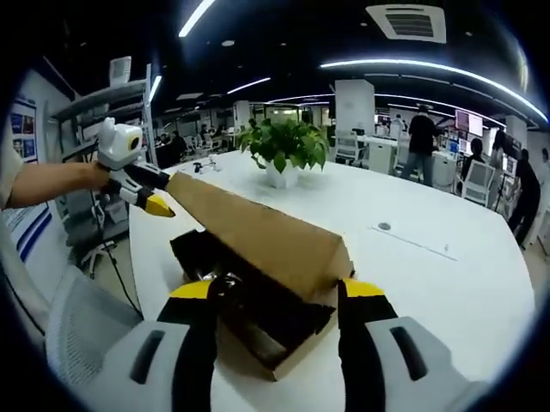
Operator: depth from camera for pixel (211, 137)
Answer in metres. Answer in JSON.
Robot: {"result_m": 5.70}
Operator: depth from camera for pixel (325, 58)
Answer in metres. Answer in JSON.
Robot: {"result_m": 3.04}
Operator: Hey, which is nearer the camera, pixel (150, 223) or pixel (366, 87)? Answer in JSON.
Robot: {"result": "pixel (150, 223)"}
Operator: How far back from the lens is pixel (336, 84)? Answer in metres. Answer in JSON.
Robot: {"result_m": 4.61}
